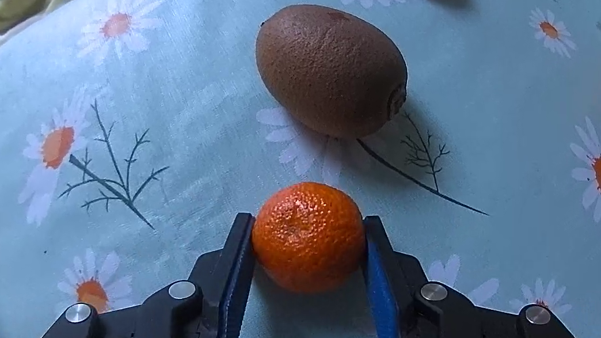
* **grip width for the mandarin:** 34 mm.
* **3D distance between the mandarin near (307, 237) and the bench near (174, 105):** 90 mm.
* **the mandarin range from camera:** 98 mm.
